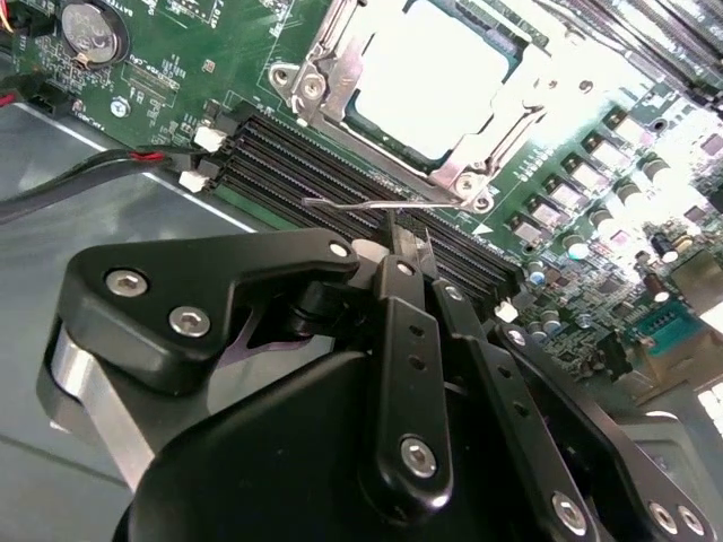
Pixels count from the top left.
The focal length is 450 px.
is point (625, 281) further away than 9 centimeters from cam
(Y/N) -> Y
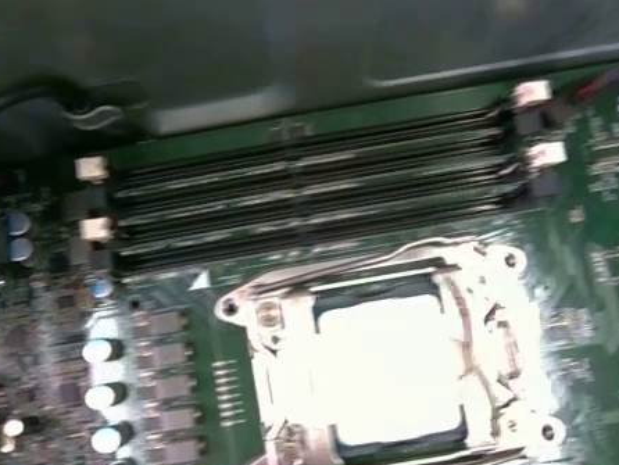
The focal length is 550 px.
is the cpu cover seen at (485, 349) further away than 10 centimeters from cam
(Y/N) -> Y
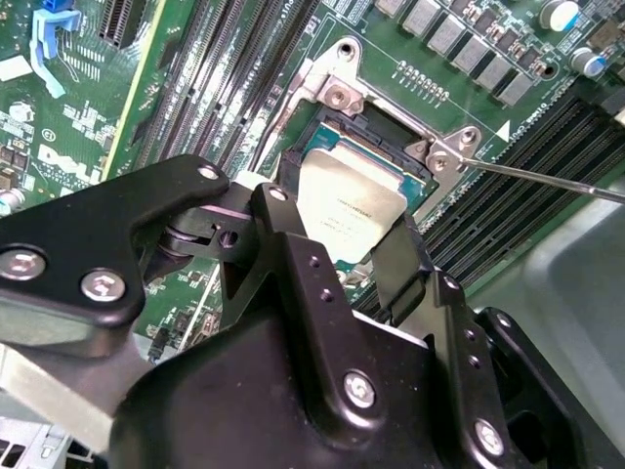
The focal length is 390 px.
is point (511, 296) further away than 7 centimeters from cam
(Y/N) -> Y
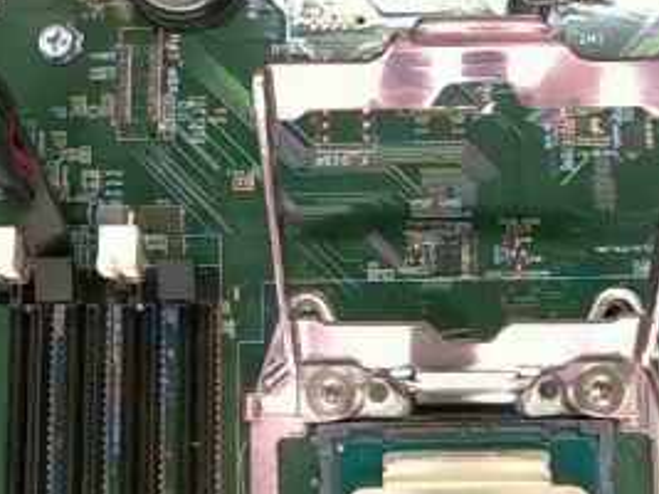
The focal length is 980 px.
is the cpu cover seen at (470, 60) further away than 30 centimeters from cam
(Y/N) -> N
